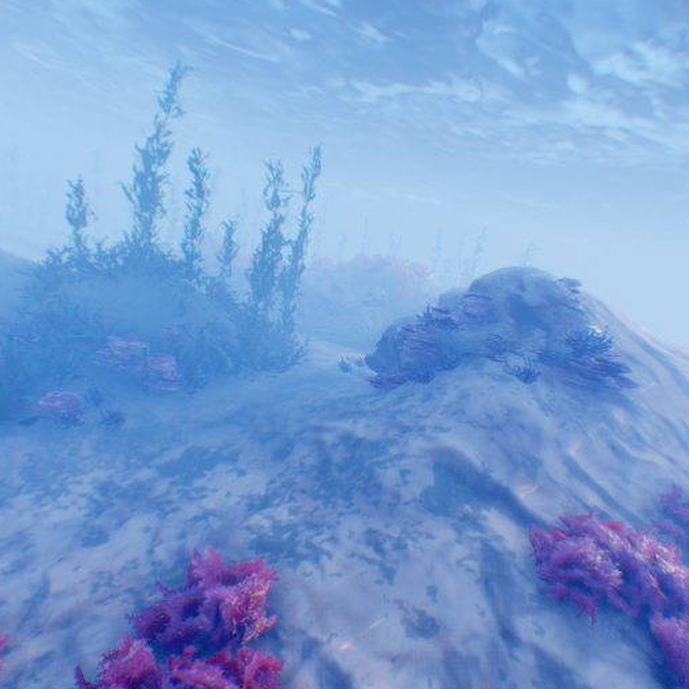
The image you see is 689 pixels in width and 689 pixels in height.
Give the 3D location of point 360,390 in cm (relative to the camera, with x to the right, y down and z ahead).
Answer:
(46, 125, 1185)

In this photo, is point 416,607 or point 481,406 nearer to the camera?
point 416,607

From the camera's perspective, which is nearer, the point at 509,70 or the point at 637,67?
the point at 637,67

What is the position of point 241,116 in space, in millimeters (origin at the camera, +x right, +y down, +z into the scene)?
(-7789, -17409, 33978)

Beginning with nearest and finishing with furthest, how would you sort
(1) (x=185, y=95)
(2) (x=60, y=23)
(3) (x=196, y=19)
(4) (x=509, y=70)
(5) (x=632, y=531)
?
(5) (x=632, y=531) < (4) (x=509, y=70) < (3) (x=196, y=19) < (2) (x=60, y=23) < (1) (x=185, y=95)

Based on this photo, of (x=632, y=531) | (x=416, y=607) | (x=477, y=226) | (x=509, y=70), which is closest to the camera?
(x=416, y=607)

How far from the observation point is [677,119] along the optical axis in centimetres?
1822

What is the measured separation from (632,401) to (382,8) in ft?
49.8

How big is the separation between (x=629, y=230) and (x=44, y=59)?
53048 millimetres

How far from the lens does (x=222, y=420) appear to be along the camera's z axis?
10886 millimetres

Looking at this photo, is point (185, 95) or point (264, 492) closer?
point (264, 492)

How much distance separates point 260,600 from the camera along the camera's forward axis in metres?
5.44

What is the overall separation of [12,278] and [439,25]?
16482mm

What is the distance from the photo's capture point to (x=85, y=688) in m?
4.28

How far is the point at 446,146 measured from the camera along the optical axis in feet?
97.9

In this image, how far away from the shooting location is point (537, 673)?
4.65m

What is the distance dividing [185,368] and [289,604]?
30.1 ft

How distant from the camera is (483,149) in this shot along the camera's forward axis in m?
28.6

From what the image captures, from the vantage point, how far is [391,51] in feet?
59.5

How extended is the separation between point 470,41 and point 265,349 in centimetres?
1361

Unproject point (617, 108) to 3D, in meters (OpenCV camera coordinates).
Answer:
(12.02, -10.35, 18.51)

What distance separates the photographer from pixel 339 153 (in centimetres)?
3911

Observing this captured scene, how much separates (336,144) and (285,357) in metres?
27.2
